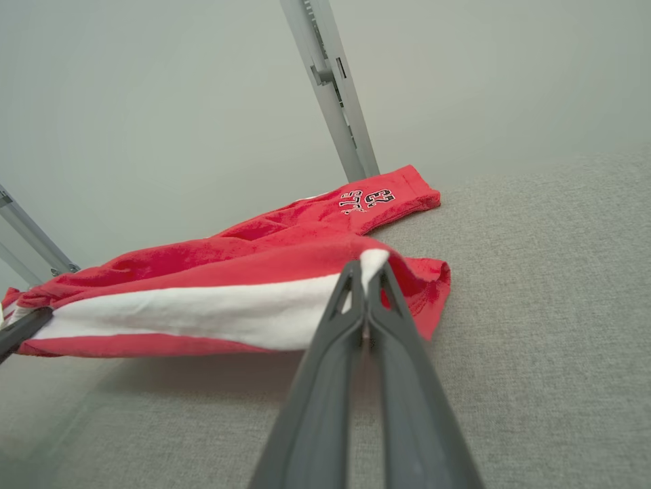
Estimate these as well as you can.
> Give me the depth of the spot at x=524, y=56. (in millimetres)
505 millimetres.
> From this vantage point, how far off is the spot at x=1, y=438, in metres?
0.291 metres.
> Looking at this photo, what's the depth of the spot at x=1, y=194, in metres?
1.014 metres.
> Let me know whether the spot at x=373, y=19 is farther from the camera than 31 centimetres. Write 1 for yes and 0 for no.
1
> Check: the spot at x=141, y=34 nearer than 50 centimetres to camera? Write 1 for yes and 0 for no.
0
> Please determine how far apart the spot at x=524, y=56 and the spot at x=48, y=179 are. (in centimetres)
115.3 centimetres.
